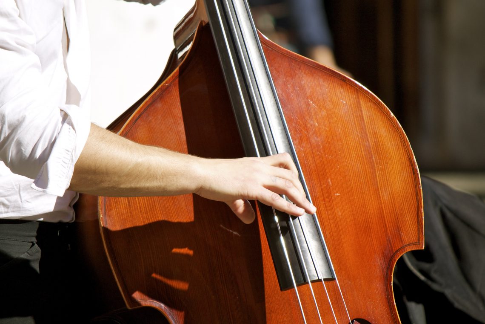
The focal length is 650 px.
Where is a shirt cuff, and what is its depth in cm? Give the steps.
Position in the image: (63, 152)
Edge pixels: (48, 193), (78, 107)
Apparent span = sqrt((78 - 48)^2 + (193 - 107)^2) = 91 px
True span ≈ 14.5 cm
Depth = focal length * true span / apparent span = 650 * 14.5 / 91 = 103.6 cm
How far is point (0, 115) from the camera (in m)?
1.022
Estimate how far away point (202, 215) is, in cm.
125.2
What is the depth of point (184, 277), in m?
1.229
